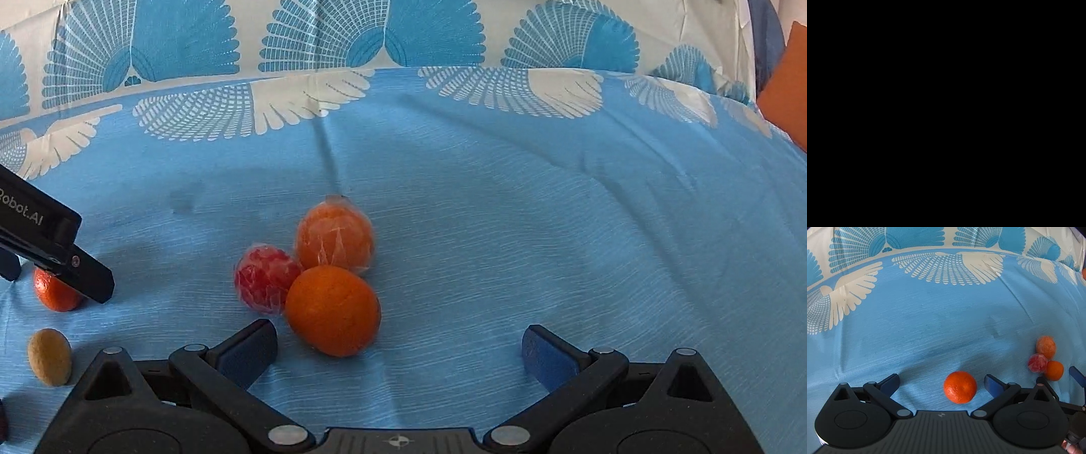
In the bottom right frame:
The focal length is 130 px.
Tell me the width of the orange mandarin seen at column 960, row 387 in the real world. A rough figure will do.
35 millimetres

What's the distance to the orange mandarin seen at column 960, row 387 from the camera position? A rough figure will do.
124 millimetres

